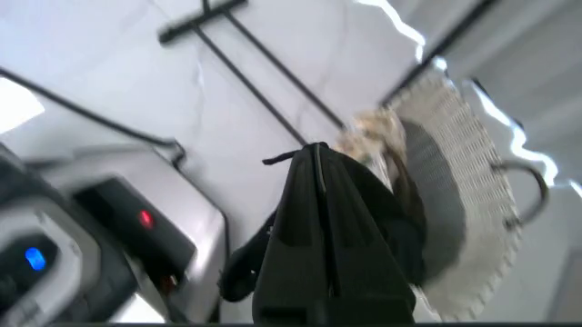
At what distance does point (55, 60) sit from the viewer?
95.8cm

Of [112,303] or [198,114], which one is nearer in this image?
[112,303]

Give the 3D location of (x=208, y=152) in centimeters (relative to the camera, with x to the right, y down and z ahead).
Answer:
(-26.2, -3.3, 98.4)

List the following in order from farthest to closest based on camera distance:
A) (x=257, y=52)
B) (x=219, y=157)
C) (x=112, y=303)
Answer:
(x=257, y=52), (x=219, y=157), (x=112, y=303)

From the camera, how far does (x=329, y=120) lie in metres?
1.126

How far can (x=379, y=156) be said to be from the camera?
571 millimetres

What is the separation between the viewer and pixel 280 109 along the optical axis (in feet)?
3.595

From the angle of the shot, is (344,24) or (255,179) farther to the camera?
(344,24)

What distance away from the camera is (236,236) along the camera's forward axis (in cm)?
92.4

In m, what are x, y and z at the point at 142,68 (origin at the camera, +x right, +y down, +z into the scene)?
(-0.504, -0.326, 1.021)

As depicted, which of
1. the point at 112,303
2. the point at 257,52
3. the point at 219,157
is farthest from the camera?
the point at 257,52

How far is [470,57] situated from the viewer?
1.207 metres

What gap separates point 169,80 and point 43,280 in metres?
0.805

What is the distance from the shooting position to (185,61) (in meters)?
1.068

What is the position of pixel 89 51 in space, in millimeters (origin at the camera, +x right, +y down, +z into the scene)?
(-674, -378, 996)

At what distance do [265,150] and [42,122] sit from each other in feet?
2.272

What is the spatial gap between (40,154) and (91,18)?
51.8 cm

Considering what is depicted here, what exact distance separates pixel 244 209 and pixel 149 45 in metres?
0.682

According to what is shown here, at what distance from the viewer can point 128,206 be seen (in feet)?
2.113

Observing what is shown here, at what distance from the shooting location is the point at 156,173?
2.246 ft

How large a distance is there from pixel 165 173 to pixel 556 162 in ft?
5.241

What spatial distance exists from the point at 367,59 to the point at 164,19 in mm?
835
